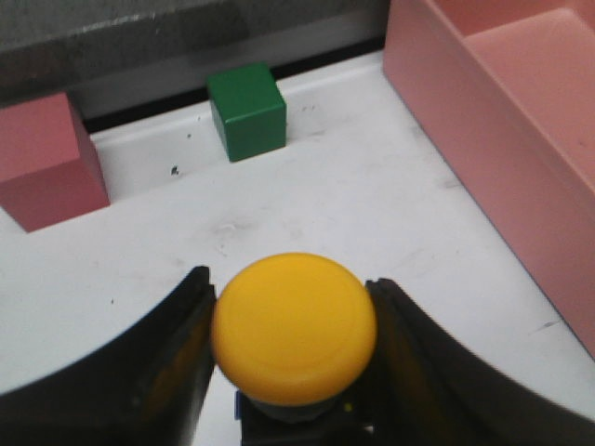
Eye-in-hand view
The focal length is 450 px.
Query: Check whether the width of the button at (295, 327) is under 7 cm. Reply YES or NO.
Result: YES
